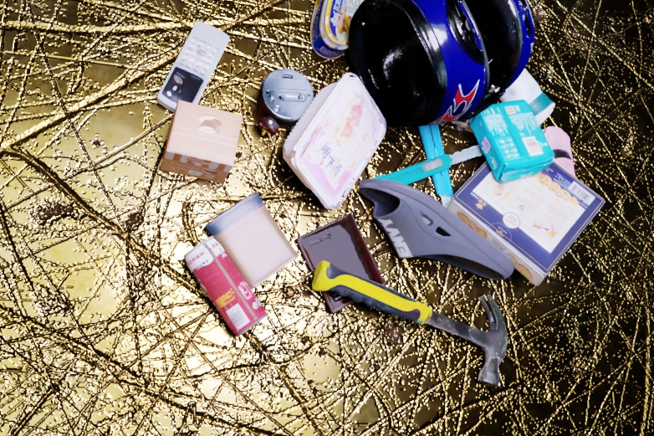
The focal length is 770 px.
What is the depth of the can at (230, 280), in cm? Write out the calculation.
Edges: (197, 245), (252, 326)
Real span ≈ 13.5 cm
Apparent span = sqrt((252 - 197)^2 + (326 - 245)^2) = 98 px
Depth = focal length * real span / apparent span = 770 * 13.5 / 98 = 106.1 cm
